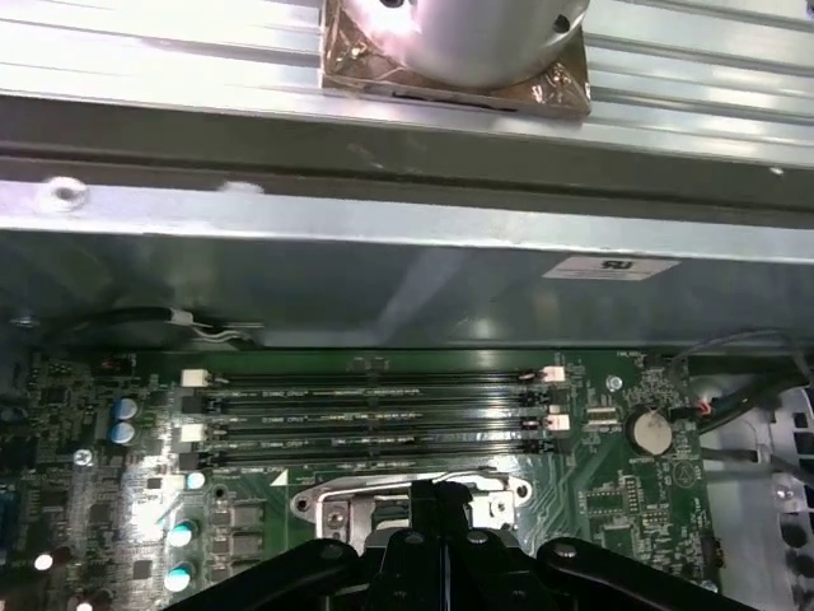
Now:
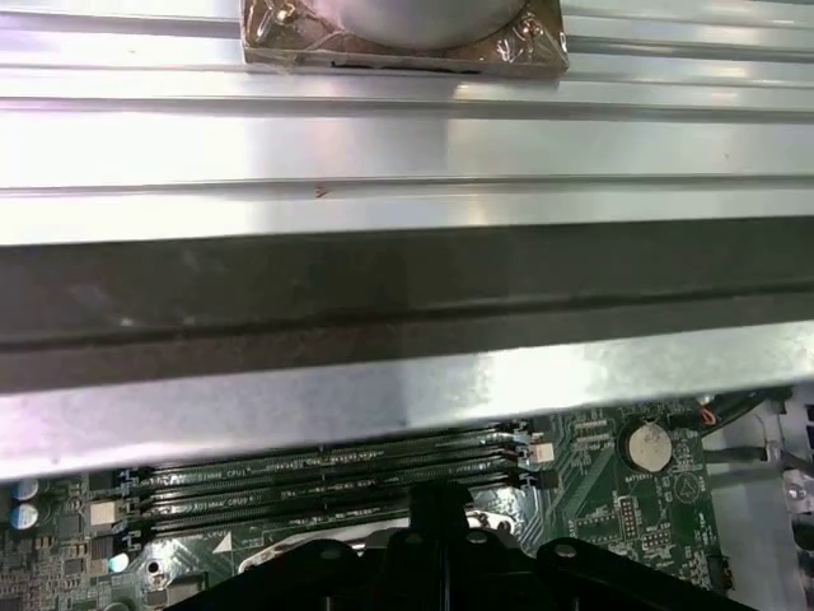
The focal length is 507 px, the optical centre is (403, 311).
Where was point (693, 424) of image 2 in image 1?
[692, 415]
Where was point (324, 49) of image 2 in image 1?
[389, 80]
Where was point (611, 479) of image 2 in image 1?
[617, 459]
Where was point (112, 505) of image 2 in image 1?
[200, 427]
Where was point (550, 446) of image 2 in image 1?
[566, 417]
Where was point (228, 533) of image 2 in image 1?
[285, 470]
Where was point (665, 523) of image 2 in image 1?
[664, 504]
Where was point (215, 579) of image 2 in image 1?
[271, 509]
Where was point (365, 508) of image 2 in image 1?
[403, 460]
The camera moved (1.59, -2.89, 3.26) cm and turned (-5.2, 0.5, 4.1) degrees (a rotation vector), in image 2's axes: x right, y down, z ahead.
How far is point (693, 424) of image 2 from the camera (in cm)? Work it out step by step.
Same point in image 1: (692, 415)
Lens distortion: small
Without the rotation = (692, 415) rotated by (5.2, -0.5, -4.1) degrees = (688, 347)
Shift in y = 347 - 424 = -77 px
Pixels from centre = 347 - 311 = 36 px
Depth = (focal length * move down - pixels from centre * move ahead) / shift = (507 * (-2.89) - 36 * 3.26) / (-77) = (-1465.23 - 117.36) / (-77) = -1582.59 / (-77) = 20.6 cm
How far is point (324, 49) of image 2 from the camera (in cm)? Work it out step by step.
Same point in image 1: (389, 80)
Lens distortion: small
Without the rotation = (389, 80) rotated by (5.2, -0.5, -4.1) degrees = (365, 24)
Shift in x = 365 - 324 = 41 px
Pixels from centre = 365 - 403 = -38 px
Depth = (focal length * move right - pixels from centre * move ahead) / shift = (507 * 1.59 - (-38) * 3.26) / 41 = (806.13 - (-123.88)) / 41 = 930.01 / 41 = 22.7 cm
